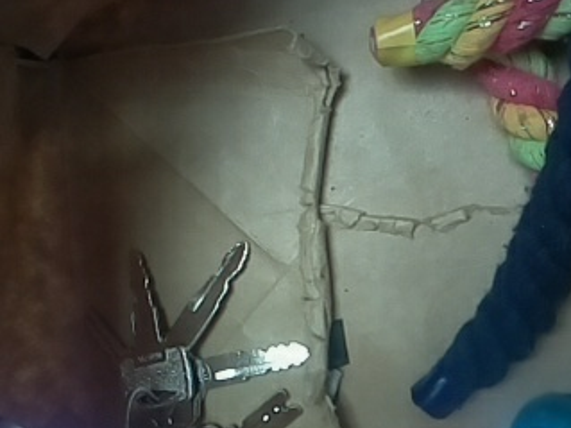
[INFO] distance camera to the spot at pixel (369, 298): 169 millimeters
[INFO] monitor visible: no
[INFO] depth reading for the silver keys @ (183, 375): 181 millimeters
